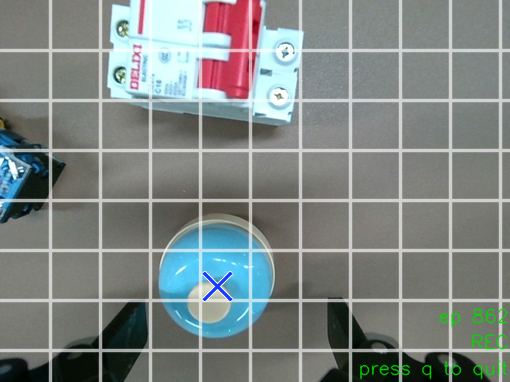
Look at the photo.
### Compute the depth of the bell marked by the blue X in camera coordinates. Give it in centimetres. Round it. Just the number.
14

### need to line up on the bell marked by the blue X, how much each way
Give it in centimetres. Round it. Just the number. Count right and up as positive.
-1, +2

